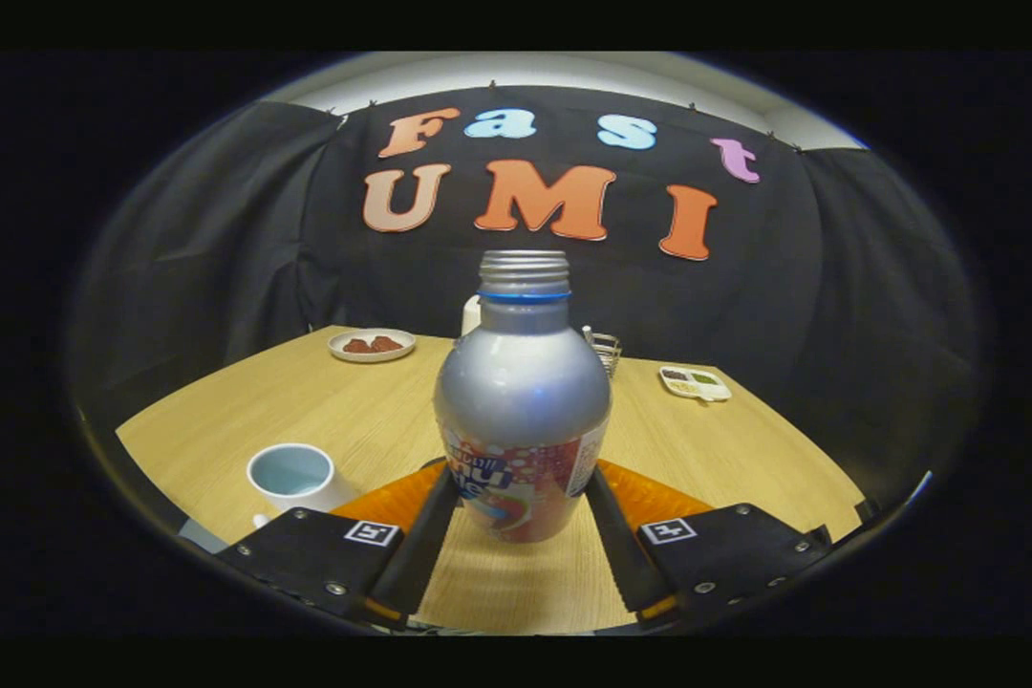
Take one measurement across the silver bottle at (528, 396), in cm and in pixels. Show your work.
Physical size ≈ 5.6 cm
Opposite edges: (434, 396), (611, 396)
Size in pixels = 611 - 434 = 177 px
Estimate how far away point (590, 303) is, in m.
0.76
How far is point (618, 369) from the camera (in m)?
0.68
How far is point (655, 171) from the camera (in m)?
0.59
